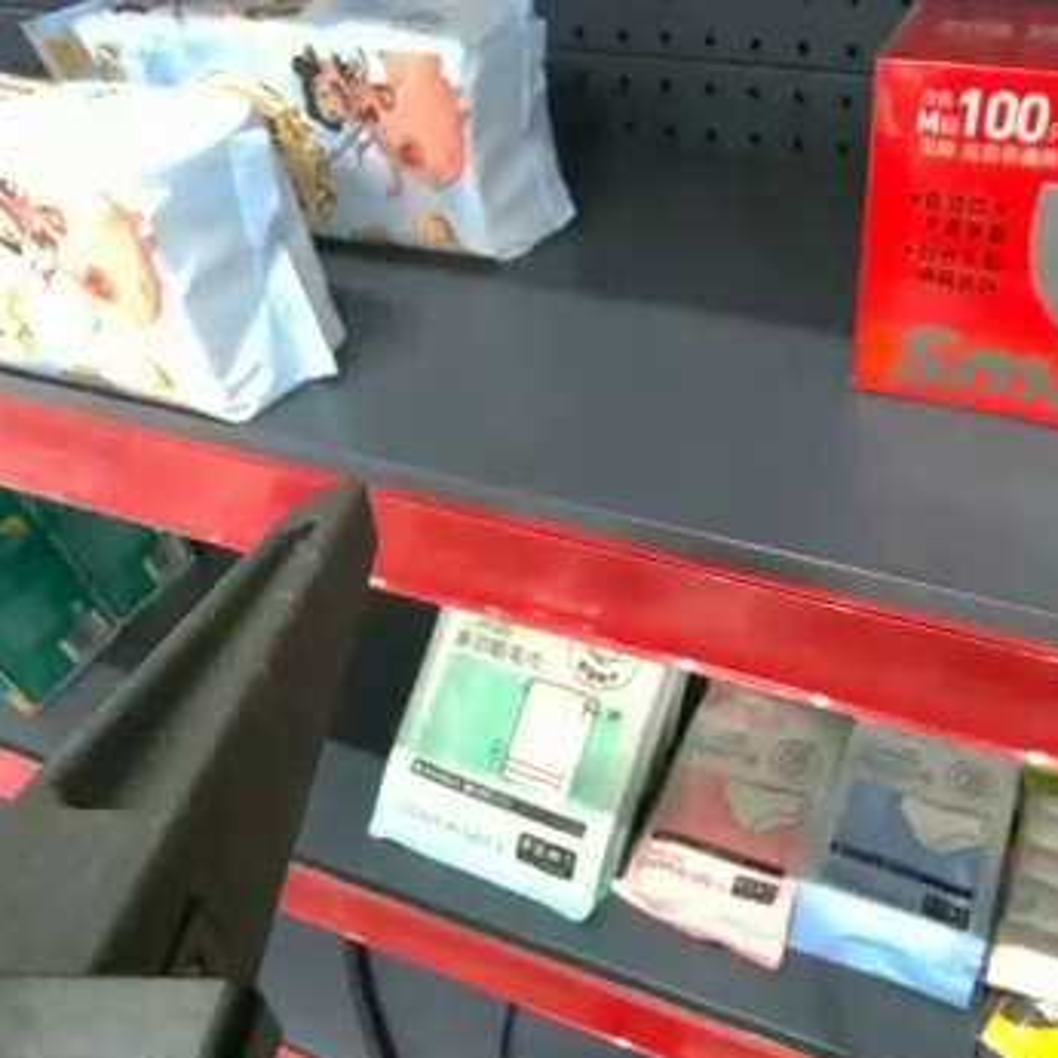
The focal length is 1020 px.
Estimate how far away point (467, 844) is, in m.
0.697
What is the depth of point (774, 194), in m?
0.519
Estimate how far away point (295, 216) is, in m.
0.393
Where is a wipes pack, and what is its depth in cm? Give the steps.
Position in the image: (541, 709)
Edges: (410, 714), (637, 799)
Apparent size = √((637 − 410)² + (799 − 714)²) = 242 px
True size ≈ 17.3 cm
Depth = focal length × true size ÷ apparent size = 1020 × 17.3 ÷ 242 = 72.9 cm
